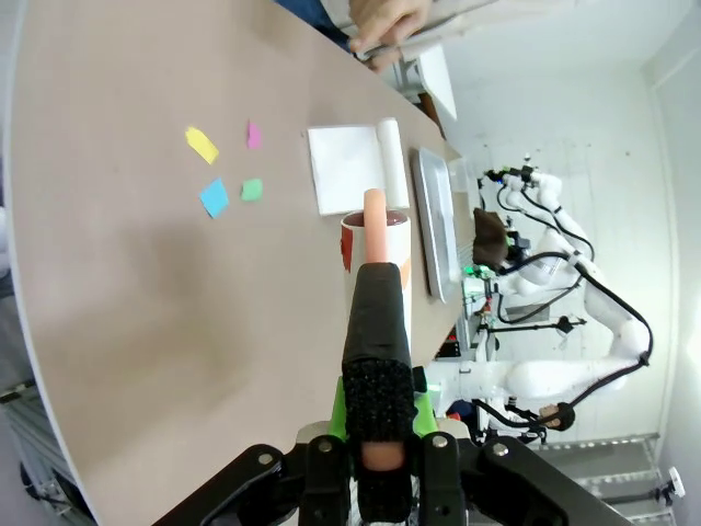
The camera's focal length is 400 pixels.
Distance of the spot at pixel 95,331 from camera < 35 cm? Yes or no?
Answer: yes
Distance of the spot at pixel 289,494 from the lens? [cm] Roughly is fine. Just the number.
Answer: 9
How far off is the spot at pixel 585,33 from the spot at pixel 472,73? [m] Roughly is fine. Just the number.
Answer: 1.29
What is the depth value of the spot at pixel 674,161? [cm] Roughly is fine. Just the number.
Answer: 276
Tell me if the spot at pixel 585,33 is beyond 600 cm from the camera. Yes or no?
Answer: no
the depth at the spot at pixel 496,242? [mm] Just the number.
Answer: 1024
